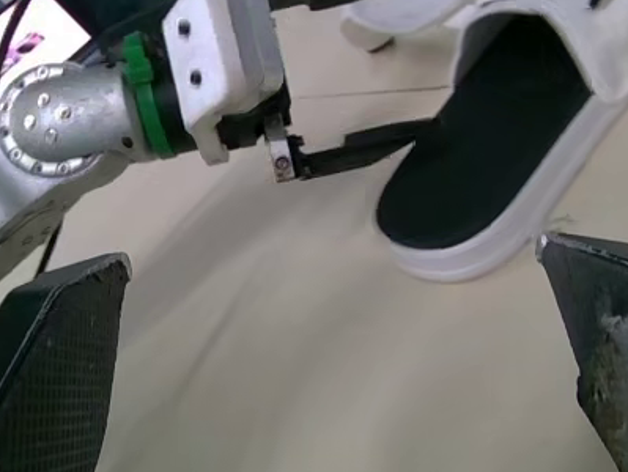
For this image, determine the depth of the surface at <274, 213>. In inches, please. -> Around 15.9 in.
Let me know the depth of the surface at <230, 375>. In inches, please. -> 12.4 in, roughly.
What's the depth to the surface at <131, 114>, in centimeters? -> Roughly 27.3 cm from the viewpoint.
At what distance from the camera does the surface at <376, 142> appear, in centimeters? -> Looks like 28.8 cm.
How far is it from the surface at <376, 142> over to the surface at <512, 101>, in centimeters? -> That's roughly 7.6 cm.
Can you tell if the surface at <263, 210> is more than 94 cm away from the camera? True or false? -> False.
